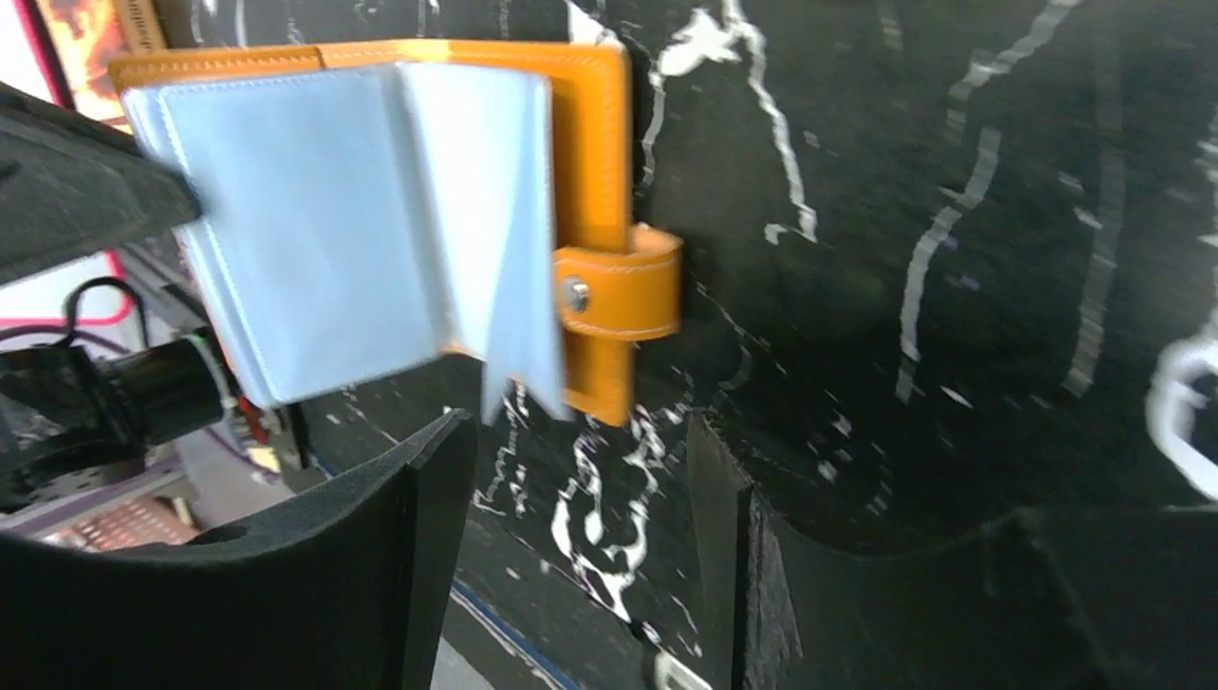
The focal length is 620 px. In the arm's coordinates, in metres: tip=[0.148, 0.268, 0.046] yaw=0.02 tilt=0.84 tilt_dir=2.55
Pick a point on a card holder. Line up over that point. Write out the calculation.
Card holder: at (369, 240)
Going straight down, the gripper lands at: (663, 376)
Offset right in the picture ≈ -0.081 m
Offset up in the picture ≈ 0.032 m
Picture right, in the arm's axes = (cos(yaw), sin(yaw)) = (cos(0.02), sin(0.02)) = (1.000, 0.020)
Picture up, in the arm's axes = (-sin(yaw), cos(yaw)) = (-0.020, 1.000)
Move = offset right × picture right + offset up × picture up = -0.081 × (1.000, 0.020) + 0.032 × (-0.020, 1.000) = (-0.082, 0.030) m
Target = tip + move = (0.148, 0.268) + (-0.082, 0.030) = (0.066, 0.298) m
Distance to move = √((-0.082)² + 0.030²) = 0.087 m
Lined up before the move (within 0.02 m)? 0.087 ≥ 0.02, so no
